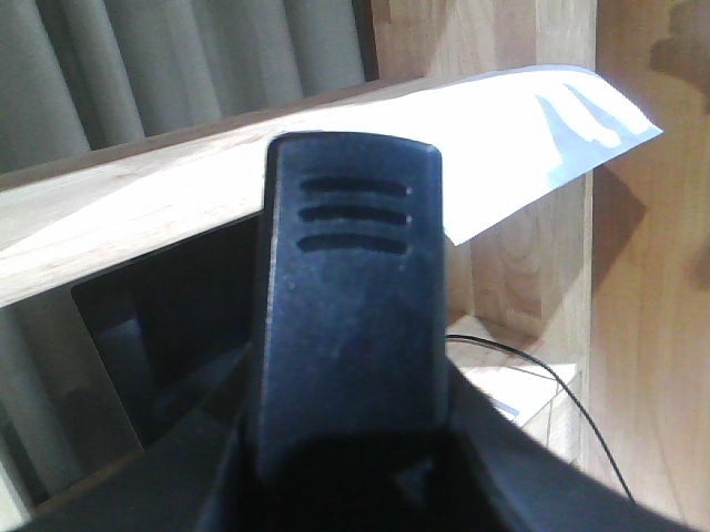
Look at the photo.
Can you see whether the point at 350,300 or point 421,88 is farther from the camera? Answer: point 421,88
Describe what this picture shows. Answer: A dark gripper part with three slots fills the middle of the view, in front of wooden shelving with a white sheet on top, a dark flat panel below the shelf and a grey curtain behind.
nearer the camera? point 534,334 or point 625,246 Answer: point 625,246
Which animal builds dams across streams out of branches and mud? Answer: The beaver
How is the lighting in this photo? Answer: It is uneven, with a bright glare washing out the white sheet while the lower middle is very dark.
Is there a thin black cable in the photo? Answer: Yes, a thin black cable curves down on the right side.
